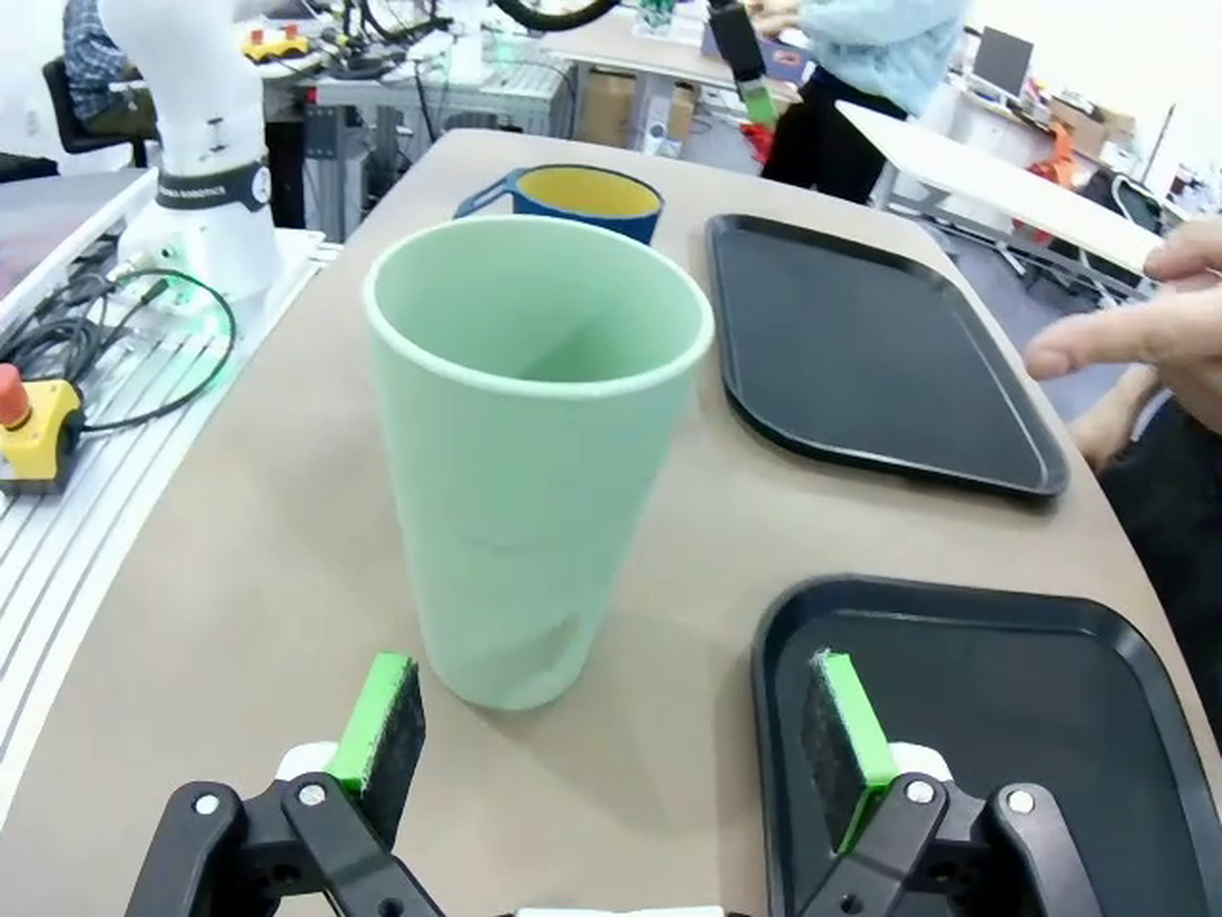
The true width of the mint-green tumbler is 7.4 centimetres.
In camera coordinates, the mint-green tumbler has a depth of 15.7 centimetres.
